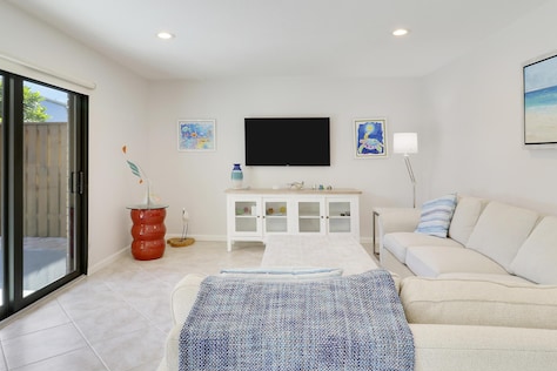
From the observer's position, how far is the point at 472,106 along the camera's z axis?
133 inches

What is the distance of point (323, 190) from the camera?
4195 millimetres

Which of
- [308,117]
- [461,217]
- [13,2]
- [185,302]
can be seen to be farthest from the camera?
[308,117]

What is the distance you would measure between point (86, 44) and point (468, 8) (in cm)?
338

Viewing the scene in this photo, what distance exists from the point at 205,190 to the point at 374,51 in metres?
2.86

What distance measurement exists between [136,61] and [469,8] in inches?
129

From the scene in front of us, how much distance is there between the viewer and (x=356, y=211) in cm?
418

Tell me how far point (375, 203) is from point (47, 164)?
3871 mm

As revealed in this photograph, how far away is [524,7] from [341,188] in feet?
8.85

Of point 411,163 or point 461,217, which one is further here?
point 411,163

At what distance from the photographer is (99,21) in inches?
96.9

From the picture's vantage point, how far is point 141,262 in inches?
146

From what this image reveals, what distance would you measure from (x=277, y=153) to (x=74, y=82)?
100 inches

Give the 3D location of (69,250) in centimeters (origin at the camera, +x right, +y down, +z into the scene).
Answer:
(-209, 65, 314)

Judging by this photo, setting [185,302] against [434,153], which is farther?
[434,153]

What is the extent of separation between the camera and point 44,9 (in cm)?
225

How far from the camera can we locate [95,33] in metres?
2.71

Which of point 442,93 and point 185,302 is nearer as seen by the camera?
point 185,302

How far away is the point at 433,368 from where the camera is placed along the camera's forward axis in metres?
0.84

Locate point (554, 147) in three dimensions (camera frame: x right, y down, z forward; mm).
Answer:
(1954, -280, 2368)

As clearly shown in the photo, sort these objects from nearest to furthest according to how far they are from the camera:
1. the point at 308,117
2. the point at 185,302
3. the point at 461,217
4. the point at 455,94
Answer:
the point at 185,302, the point at 461,217, the point at 455,94, the point at 308,117

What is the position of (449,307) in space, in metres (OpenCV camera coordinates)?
(0.49, 0.35, 0.98)

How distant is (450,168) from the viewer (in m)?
3.90
